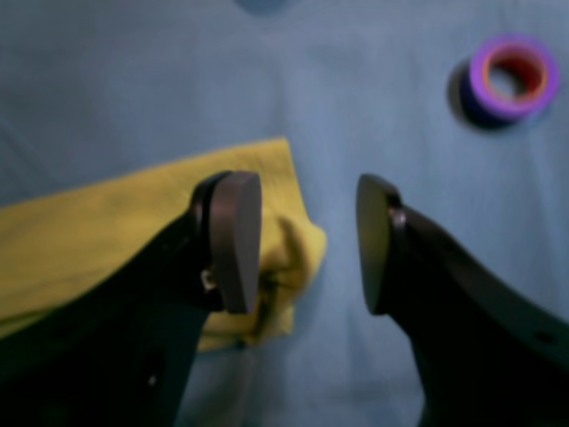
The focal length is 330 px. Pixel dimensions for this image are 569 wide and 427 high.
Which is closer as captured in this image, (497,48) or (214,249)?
(214,249)

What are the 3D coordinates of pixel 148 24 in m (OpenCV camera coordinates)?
(-0.086, -0.121, 0.213)

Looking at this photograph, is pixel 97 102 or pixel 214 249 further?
pixel 97 102

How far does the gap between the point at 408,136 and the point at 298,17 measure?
0.10 meters

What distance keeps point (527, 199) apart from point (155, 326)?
0.680 ft

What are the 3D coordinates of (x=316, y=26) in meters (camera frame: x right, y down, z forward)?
(0.021, -0.120, 0.207)

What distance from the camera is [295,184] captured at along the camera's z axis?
19.1 cm

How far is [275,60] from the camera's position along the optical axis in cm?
20.5

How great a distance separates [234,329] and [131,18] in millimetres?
205

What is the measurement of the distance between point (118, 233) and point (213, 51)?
0.13 m

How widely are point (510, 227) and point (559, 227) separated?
1.16 inches

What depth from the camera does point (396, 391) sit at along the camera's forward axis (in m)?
0.17

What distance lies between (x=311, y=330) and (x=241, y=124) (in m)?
0.13

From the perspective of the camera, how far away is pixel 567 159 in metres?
0.18

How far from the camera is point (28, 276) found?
0.19 metres

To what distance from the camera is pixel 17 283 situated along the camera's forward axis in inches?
7.50

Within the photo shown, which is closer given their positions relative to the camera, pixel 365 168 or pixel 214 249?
pixel 214 249

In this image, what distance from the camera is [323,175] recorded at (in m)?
0.19

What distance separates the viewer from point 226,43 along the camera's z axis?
0.21 m

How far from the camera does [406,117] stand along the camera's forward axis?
0.638 ft

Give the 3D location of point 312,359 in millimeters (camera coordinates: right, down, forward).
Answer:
(16, 80, 178)
